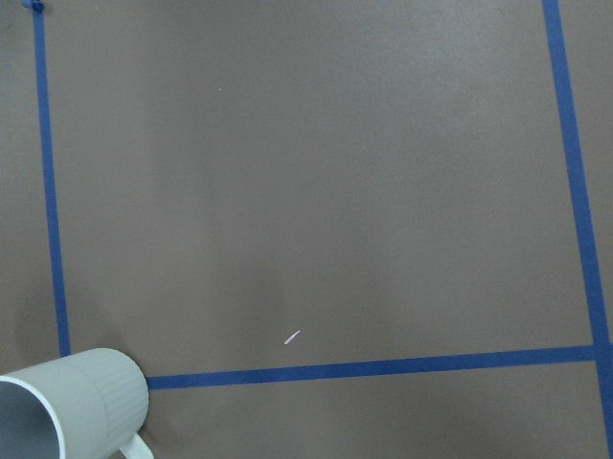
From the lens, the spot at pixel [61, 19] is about 370mm away.
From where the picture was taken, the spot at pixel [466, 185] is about 305mm away.
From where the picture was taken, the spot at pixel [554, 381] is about 289mm away.
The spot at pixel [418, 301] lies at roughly 307mm from the camera.
